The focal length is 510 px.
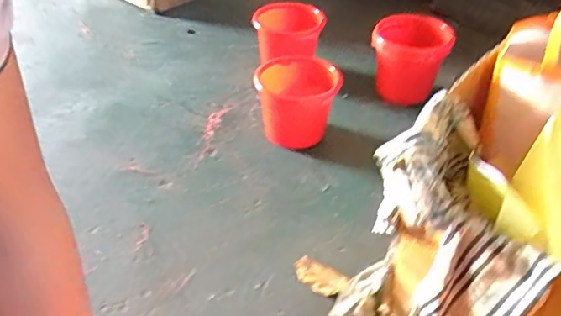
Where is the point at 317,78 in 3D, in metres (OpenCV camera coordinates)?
(0.094, -0.200, 1.288)

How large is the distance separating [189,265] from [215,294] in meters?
0.089

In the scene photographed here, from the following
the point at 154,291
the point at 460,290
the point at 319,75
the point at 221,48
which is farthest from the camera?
the point at 221,48

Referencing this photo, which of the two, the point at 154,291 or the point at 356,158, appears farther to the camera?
the point at 356,158

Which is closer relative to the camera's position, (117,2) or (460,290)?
(460,290)

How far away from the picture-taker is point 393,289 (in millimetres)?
879

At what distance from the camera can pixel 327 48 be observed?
2.231 m

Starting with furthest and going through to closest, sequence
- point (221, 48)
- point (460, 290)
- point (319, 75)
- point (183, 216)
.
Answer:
point (221, 48) > point (319, 75) > point (183, 216) > point (460, 290)

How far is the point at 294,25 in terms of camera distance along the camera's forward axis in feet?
5.033

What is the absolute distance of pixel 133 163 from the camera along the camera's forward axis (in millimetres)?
1277

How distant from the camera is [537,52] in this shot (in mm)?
975

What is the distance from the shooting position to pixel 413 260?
810 mm

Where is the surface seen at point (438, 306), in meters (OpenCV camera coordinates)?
(0.228, 0.214, 0.741)

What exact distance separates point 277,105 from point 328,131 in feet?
0.822

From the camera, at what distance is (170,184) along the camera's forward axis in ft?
4.064

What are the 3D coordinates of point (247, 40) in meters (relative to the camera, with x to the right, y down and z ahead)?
(-0.115, -0.405, 1.768)

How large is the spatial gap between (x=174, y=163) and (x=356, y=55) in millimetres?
1049

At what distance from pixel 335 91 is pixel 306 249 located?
0.432m

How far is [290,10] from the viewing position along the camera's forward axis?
153.2 cm

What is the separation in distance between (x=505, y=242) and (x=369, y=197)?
55.2 centimetres

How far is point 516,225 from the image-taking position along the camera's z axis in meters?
0.740

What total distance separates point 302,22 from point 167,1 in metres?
0.643
